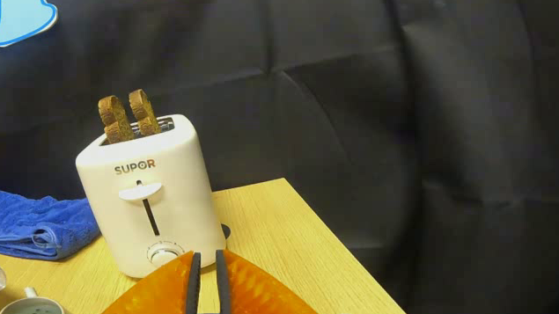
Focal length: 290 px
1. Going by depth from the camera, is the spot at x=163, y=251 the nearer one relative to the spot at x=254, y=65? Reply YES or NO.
YES
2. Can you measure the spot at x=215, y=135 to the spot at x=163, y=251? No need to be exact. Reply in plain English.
Approximately 11 inches.
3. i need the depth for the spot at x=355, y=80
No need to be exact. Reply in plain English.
Its depth is about 17 inches.
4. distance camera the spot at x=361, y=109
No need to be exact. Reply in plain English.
It's roughly 17 inches from the lens.
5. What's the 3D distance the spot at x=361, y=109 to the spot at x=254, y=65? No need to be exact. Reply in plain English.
They're about 8 inches apart.
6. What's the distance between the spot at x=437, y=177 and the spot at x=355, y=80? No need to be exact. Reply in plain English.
Around 8 inches.
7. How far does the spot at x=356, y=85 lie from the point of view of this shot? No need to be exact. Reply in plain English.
17 inches from the camera.
